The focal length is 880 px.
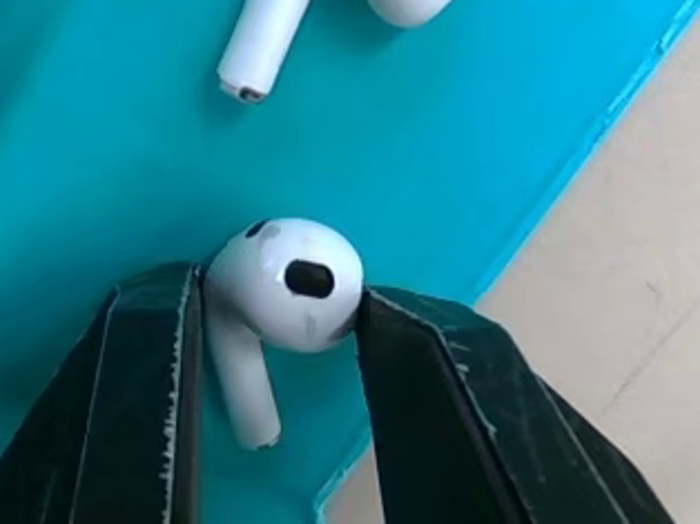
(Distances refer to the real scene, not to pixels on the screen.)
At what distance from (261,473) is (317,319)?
0.032 m

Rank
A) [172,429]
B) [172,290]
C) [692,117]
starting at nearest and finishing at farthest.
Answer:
[172,429] → [172,290] → [692,117]

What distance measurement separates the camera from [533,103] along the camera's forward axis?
10.5 cm

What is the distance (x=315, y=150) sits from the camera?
0.328 ft

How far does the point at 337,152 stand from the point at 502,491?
1.84 inches

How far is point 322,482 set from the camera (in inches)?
4.71

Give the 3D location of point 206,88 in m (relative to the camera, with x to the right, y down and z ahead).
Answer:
(-0.015, -0.019, 0.094)

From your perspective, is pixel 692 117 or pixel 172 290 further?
pixel 692 117

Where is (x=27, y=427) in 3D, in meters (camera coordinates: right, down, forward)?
(-0.025, 0.013, 0.065)

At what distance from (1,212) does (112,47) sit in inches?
0.88

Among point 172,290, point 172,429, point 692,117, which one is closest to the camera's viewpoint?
point 172,429

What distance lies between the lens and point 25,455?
6.3 centimetres

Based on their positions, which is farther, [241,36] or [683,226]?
[683,226]

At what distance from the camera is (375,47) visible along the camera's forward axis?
9.7 centimetres

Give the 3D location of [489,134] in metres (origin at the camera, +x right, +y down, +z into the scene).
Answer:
(0.016, -0.015, 0.105)

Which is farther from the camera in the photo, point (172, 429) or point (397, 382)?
point (397, 382)

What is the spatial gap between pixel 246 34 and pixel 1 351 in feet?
0.154

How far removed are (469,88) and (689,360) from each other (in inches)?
2.01

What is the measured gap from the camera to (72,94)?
0.295 ft

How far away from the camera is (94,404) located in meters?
0.067

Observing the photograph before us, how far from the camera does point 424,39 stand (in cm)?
9.8

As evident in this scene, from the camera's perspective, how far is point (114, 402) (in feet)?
0.219

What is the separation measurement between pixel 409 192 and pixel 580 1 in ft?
0.092
